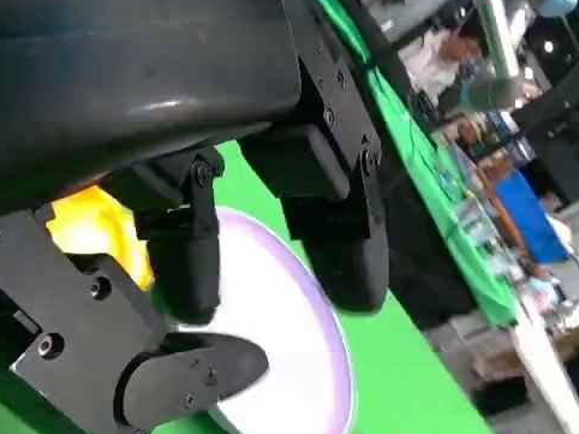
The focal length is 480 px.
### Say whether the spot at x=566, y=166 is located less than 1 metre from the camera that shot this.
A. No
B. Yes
A.

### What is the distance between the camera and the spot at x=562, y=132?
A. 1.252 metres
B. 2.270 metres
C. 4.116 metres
B.

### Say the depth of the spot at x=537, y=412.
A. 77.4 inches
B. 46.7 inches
B.

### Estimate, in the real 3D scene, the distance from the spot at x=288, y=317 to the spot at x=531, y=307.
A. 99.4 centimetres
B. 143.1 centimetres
B.

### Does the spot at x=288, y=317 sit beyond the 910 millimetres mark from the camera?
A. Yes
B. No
B.

